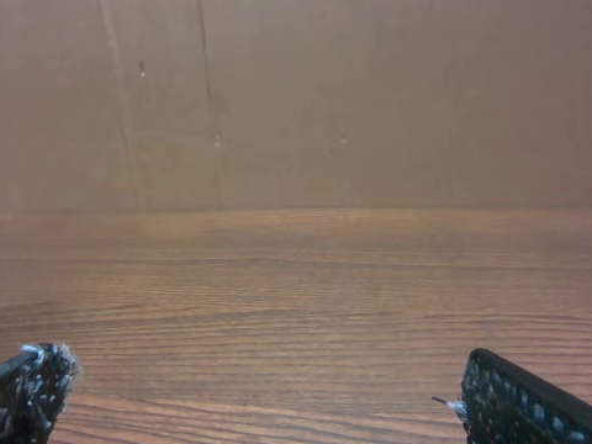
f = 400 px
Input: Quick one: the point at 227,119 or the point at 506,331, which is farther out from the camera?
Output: point at 227,119
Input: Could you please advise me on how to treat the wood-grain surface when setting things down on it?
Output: Place items gently to avoid scratching it.
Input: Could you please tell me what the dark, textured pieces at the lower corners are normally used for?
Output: Most likely gripping and holding objects.
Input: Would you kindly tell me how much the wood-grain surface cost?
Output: Sorry, the photo can't show its price.
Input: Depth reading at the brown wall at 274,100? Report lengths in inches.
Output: 23
